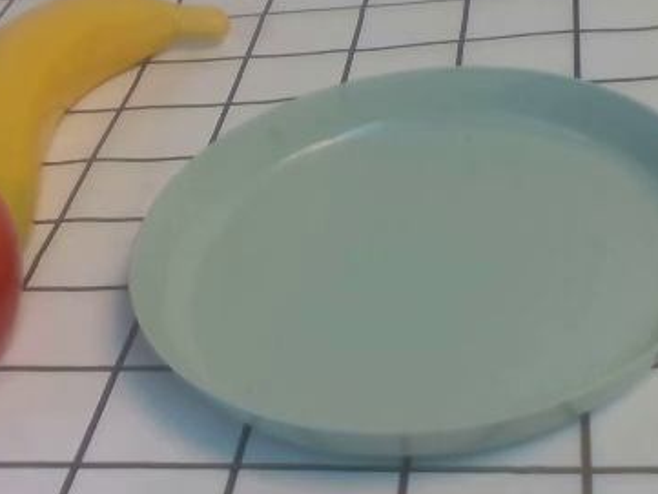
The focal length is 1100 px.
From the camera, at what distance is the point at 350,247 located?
380mm

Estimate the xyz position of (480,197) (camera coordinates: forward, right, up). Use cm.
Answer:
(39.1, 5.4, 1.7)

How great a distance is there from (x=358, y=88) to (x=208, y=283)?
108mm

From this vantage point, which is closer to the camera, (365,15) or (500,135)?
(500,135)

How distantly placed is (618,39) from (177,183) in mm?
203

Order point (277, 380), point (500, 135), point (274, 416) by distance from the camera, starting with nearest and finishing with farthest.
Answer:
1. point (274, 416)
2. point (277, 380)
3. point (500, 135)

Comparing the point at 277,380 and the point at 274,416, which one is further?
the point at 277,380

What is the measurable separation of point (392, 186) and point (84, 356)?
0.414ft

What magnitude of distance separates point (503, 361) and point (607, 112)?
4.83 inches

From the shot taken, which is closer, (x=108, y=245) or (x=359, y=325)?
(x=359, y=325)

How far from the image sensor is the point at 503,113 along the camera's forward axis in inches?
16.73

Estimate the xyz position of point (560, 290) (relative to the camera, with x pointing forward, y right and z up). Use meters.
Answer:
(0.346, 0.073, -0.014)

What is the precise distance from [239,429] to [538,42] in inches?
9.55

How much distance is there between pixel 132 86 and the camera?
19.77 inches

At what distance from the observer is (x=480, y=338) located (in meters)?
0.334

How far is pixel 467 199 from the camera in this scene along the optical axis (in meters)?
0.392

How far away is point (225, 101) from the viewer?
0.482m

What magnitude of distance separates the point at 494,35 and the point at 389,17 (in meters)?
0.056

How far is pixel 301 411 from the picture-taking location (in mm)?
321

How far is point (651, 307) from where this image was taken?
33.3cm

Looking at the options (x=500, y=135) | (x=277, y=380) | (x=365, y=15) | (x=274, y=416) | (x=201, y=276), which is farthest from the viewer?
(x=365, y=15)

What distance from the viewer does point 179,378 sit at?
34.5cm

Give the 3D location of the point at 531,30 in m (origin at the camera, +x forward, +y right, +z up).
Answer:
(0.492, 0.089, 0.095)
